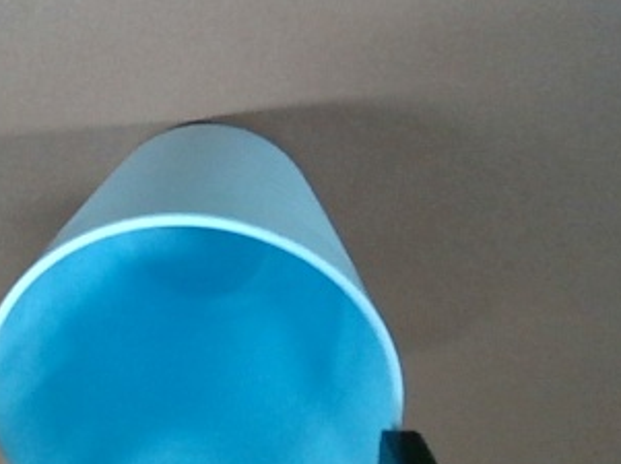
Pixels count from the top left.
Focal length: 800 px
Is point (477, 417) located more distant from the camera compared to point (29, 427)? yes
Compute the norm of the vector from point (285, 9) to the blue cup at pixel (192, 363). Use metres. Number only. (Use "n/a" if it's out of view.) 0.094
